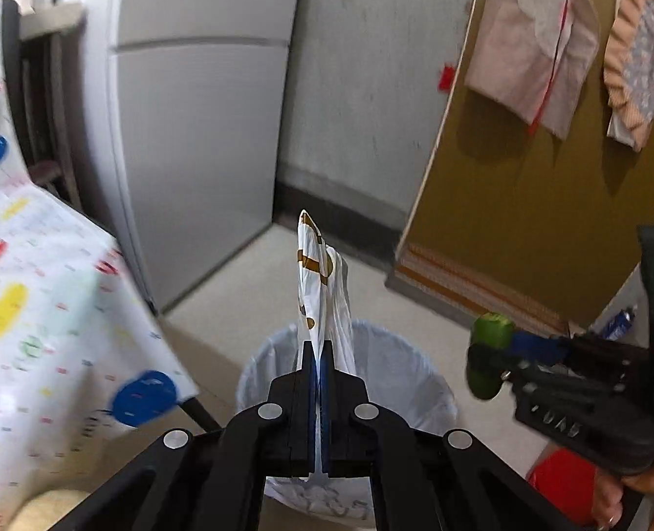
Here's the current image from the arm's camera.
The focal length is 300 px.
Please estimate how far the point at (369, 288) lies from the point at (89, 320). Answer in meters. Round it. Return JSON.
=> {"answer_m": 0.79}
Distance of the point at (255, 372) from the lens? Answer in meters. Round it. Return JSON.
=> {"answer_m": 0.31}
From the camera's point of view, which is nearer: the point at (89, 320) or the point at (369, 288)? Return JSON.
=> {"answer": "point at (89, 320)"}
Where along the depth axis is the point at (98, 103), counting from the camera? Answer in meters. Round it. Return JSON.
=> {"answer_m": 0.35}
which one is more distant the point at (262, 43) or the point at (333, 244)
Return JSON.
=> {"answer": "point at (333, 244)"}
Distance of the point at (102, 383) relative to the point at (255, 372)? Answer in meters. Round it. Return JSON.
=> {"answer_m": 0.20}
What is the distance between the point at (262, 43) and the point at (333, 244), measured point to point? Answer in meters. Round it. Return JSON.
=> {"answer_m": 0.66}
